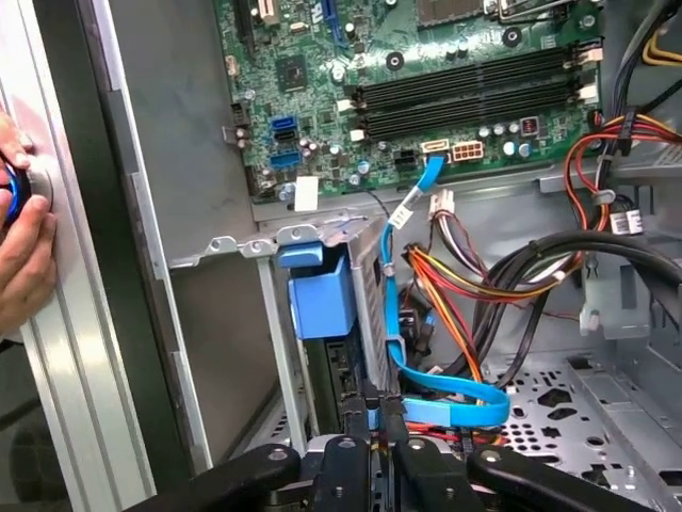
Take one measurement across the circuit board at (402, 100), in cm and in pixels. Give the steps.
Real size ≈ 24.4 cm
Opposite edges: (233, 100), (599, 100)
Size in pixels = 599 - 233 = 366 px
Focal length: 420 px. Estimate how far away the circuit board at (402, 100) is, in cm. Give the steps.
Depth = focal length · real size / size in pixels = 420 · 24.4 / 366 = 28.0 cm
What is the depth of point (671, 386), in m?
0.228
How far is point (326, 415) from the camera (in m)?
0.188
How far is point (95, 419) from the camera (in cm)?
41.1
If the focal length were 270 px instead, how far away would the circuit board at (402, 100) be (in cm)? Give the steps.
Depth = focal length · real size / size in pixels = 270 · 24.4 / 366 = 18.0 cm
